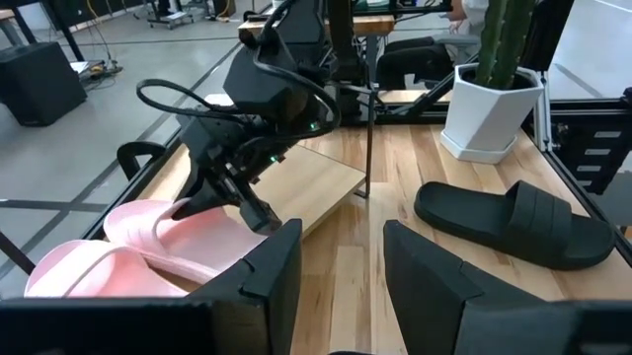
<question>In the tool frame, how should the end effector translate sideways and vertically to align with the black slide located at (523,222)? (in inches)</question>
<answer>9.7 in to the right, 5.1 in down</answer>
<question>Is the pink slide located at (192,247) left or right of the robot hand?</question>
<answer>left</answer>
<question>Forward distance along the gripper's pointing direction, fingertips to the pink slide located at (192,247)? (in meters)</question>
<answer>approx. 0.262 m</answer>
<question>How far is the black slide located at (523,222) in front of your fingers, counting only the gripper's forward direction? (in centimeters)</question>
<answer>approx. 26.1 cm</answer>
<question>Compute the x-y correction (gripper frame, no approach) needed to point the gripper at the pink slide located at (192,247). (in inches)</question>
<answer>6.9 in to the left, 6.6 in down</answer>
